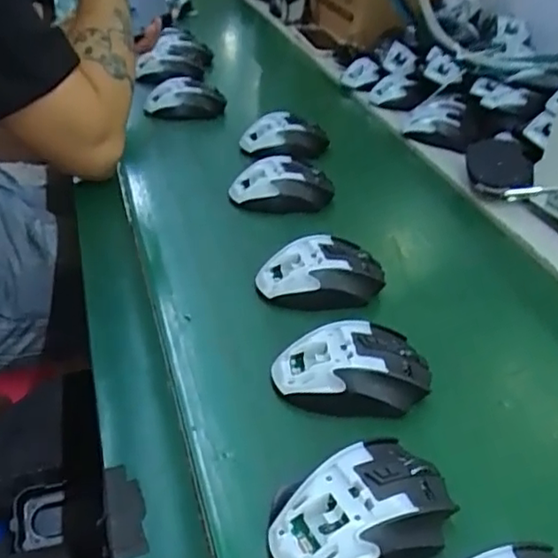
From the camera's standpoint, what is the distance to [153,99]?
0.912 meters

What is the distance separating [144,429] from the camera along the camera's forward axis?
16.32 inches

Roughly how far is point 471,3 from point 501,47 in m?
0.182

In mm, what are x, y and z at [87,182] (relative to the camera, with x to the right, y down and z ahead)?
(-217, -109, 699)

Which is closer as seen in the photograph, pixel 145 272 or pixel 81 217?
pixel 145 272

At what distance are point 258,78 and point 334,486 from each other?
3.160 feet

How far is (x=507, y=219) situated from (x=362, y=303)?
25.7cm

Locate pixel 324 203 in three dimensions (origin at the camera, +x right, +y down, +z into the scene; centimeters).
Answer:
(5.1, -8.5, 70.3)

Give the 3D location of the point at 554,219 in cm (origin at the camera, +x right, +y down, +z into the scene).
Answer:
(30.7, -6.6, 70.1)

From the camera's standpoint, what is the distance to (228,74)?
1.120m

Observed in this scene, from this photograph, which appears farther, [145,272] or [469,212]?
[469,212]

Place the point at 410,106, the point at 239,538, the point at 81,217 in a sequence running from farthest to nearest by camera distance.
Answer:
the point at 410,106 > the point at 81,217 > the point at 239,538

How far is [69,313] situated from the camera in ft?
2.737

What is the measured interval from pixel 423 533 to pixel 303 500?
0.069 meters

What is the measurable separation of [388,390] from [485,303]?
480 millimetres

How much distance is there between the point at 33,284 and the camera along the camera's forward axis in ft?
2.586

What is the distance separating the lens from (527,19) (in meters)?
1.025

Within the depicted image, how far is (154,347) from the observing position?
0.493 meters

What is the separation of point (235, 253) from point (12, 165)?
29.66 inches

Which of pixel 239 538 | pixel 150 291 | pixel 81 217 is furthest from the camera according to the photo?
pixel 81 217

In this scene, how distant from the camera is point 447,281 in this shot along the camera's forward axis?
0.924 m

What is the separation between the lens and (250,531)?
0.370 meters
